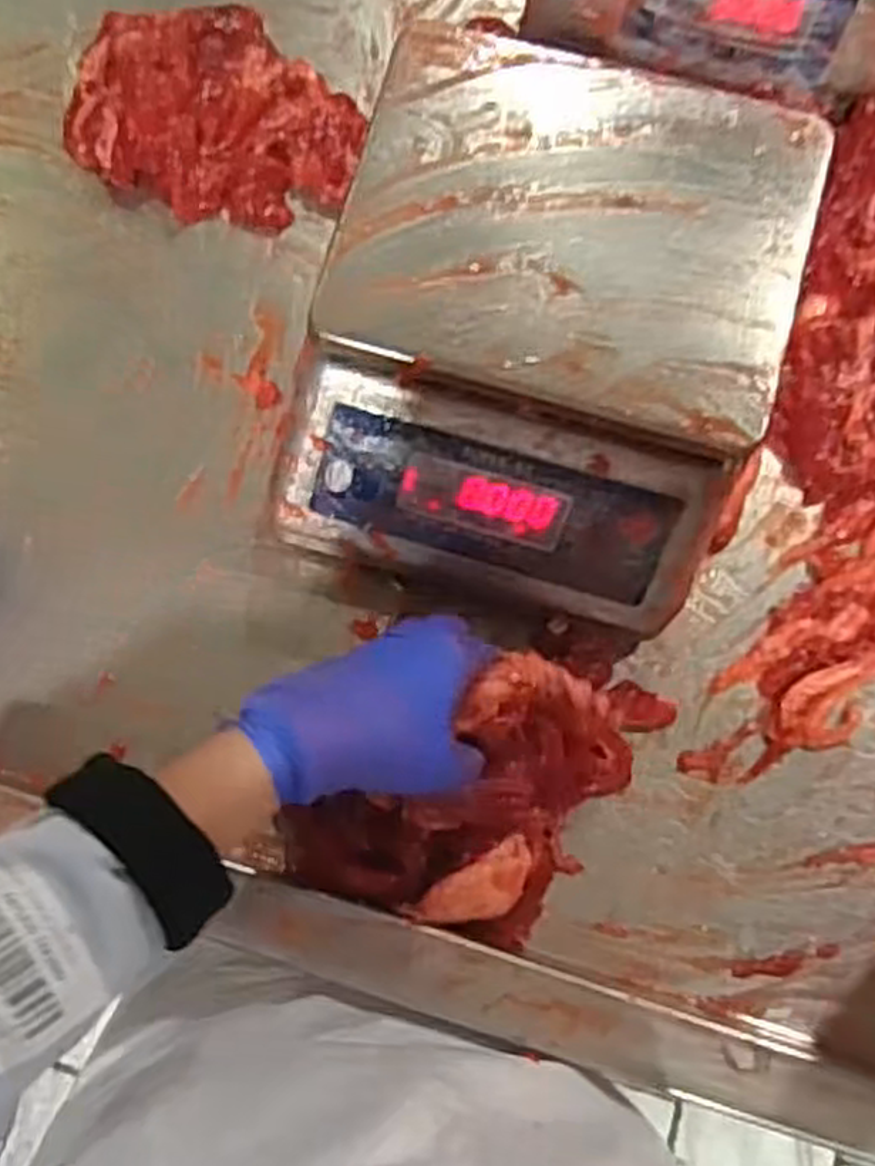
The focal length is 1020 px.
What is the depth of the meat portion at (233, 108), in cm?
62.6
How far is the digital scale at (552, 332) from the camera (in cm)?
54.4
